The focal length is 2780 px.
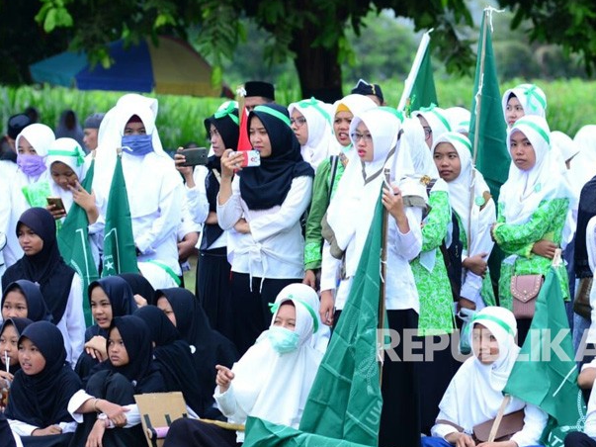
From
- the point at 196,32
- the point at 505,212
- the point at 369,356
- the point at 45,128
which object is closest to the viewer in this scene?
the point at 369,356

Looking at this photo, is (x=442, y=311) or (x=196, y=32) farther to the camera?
(x=196, y=32)

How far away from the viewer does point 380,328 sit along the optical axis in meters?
12.4

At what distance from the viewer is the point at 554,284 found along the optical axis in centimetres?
1295

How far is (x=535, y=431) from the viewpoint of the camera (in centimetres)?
1255

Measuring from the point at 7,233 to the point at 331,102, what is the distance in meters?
7.84

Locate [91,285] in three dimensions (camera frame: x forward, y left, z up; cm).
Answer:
(1424, 106, -32)

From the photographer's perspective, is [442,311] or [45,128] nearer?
[442,311]

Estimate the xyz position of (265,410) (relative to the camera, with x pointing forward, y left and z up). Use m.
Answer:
(13.26, 0.16, -0.89)

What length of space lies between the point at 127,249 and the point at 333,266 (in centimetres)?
307

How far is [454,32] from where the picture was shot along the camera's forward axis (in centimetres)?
2352

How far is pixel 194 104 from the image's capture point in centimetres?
3749

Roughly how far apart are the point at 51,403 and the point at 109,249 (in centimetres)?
220

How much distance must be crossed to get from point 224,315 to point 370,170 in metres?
3.19

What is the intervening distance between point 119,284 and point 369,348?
8.03 feet

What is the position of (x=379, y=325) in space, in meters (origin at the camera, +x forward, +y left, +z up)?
(12.47, -0.36, -0.46)

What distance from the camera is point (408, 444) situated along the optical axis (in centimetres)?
1272

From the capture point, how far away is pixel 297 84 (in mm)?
53046

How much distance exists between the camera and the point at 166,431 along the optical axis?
13.3 m

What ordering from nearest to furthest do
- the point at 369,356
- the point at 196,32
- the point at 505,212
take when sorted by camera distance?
the point at 369,356, the point at 505,212, the point at 196,32

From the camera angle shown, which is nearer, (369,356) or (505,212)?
(369,356)

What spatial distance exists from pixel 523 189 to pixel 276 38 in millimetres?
8724

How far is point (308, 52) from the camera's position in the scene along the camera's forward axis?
26005 millimetres
